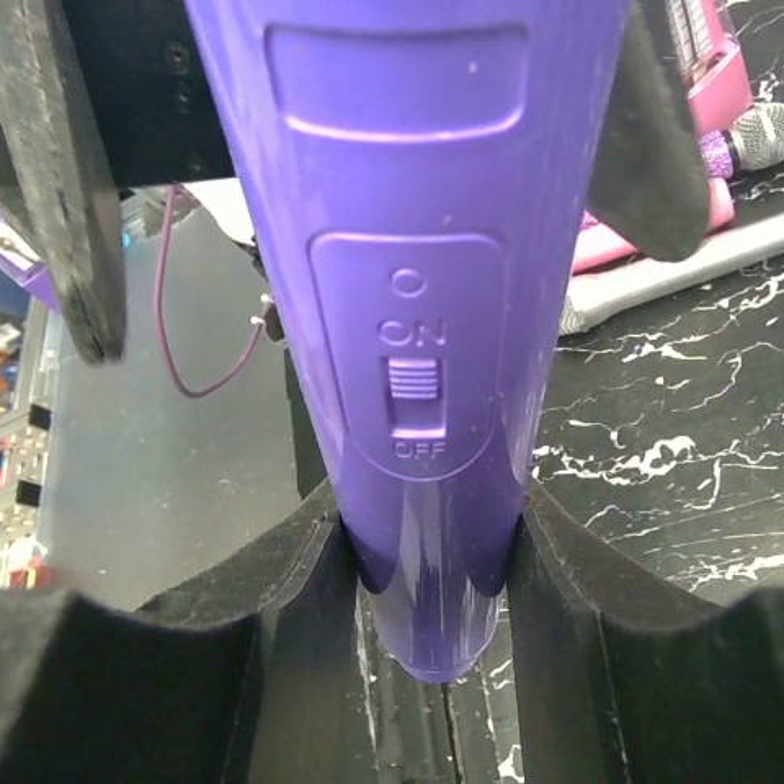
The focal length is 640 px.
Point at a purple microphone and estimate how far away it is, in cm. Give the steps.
Location: (765, 134)
Edges: (743, 112), (762, 168)
Apparent span = √((762 - 743)² + (168 - 112)²) = 59 px
Actual span ≈ 4.8 cm
Distance = focal length · actual span / apparent span = 640 · 4.8 / 59 = 52.1 cm
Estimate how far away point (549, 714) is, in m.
0.086
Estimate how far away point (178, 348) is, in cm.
78.7
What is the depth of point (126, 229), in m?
0.944
